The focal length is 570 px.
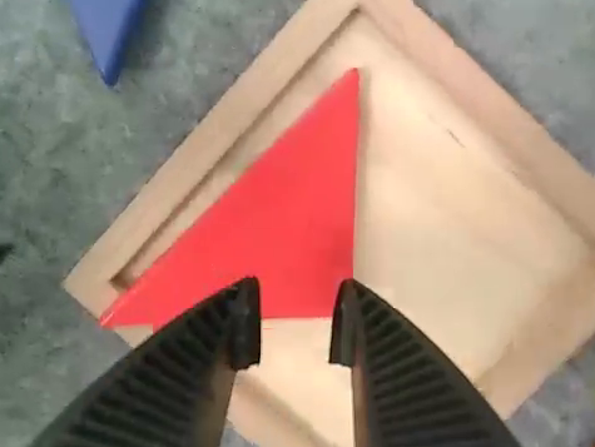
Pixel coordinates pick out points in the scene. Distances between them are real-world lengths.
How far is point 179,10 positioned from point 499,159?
0.101m

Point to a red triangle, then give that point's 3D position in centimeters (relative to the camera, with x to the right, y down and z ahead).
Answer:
(281, 214), at (-0.5, -0.3, 16.2)

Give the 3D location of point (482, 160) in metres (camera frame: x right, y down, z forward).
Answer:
(0.054, -0.018, 0.167)

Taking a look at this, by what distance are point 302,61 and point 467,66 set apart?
0.149 ft

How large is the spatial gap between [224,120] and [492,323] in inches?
3.99

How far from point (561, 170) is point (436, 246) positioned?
0.041m

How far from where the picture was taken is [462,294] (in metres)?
0.175

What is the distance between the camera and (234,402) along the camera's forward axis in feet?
0.563

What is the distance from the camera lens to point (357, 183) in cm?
16.5

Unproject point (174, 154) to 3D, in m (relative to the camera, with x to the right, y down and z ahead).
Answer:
(-0.033, -0.019, 0.153)

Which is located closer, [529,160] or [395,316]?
[395,316]

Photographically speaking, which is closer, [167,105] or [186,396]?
[186,396]

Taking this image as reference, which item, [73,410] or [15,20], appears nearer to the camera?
[73,410]

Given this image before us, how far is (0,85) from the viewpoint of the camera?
0.152 metres

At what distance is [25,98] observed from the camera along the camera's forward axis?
0.502ft

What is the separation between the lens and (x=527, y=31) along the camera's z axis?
16.2 cm

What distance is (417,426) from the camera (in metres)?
0.087

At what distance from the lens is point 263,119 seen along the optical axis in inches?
6.26
